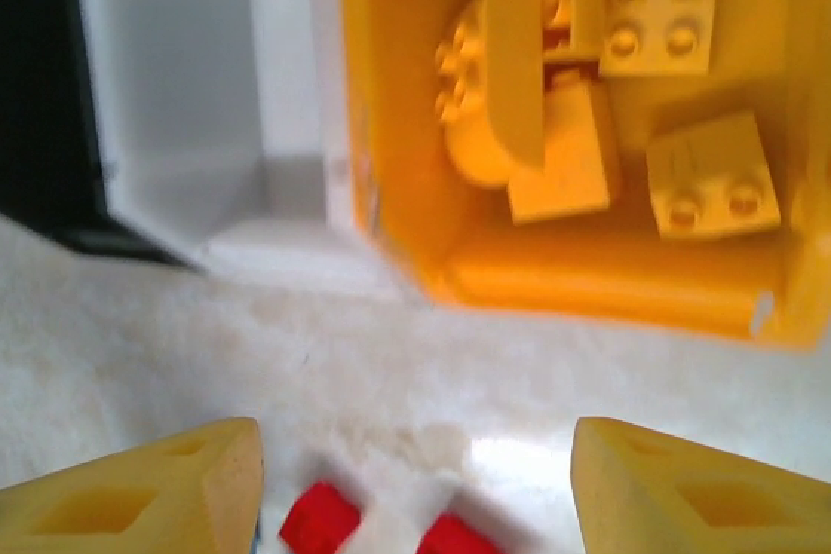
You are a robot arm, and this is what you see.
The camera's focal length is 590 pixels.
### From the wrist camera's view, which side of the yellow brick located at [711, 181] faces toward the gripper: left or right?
left

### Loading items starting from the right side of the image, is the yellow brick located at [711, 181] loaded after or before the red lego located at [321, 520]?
before

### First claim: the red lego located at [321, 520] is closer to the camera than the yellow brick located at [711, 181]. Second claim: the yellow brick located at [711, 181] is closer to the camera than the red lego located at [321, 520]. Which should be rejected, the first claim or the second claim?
the first claim

